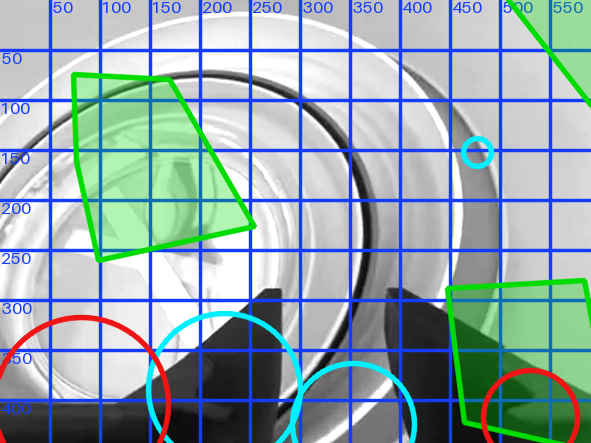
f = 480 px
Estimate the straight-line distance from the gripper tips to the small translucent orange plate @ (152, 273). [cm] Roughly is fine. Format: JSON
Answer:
{"answer_cm": 13}
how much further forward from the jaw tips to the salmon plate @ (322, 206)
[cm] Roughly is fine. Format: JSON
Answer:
{"answer_cm": 10}
